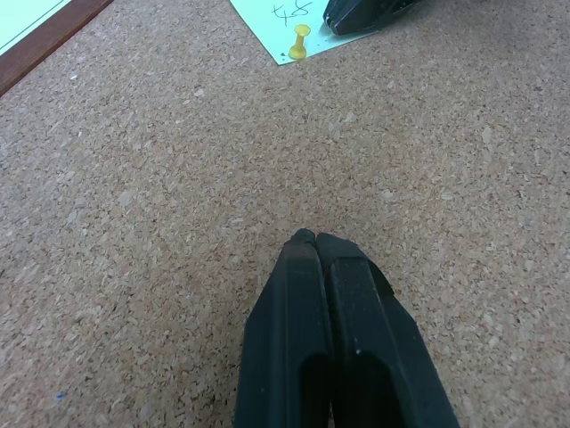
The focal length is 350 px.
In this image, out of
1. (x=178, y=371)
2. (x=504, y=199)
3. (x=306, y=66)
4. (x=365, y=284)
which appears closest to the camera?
(x=365, y=284)

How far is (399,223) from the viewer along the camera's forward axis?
0.110 metres

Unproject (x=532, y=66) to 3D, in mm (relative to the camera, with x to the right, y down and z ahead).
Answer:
(103, -62, 143)

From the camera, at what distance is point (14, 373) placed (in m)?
0.092

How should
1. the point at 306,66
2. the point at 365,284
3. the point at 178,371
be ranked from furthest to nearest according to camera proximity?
the point at 306,66 > the point at 178,371 > the point at 365,284

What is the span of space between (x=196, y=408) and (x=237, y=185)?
6.8 cm

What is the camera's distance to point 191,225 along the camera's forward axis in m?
0.112

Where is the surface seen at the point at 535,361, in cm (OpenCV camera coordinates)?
(6.5, 3.8, 8.9)

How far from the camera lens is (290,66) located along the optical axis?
14.8cm

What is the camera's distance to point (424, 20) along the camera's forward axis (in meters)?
0.161

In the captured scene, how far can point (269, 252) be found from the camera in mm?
107

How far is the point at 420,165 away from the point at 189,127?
0.282 ft

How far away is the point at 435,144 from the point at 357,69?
1.86 inches

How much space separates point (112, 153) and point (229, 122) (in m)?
0.045

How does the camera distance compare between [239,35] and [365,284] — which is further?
[239,35]

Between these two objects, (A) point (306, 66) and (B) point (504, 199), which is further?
(A) point (306, 66)

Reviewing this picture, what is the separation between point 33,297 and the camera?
102 millimetres

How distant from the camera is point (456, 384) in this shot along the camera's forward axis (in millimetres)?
87

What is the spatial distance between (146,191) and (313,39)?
100 millimetres

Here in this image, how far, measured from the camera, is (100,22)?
0.171 m

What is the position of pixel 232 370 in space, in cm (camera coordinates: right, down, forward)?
(-1.4, 4.0, 9.1)

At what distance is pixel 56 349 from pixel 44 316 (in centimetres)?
1.1

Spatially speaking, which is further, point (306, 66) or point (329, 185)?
point (306, 66)
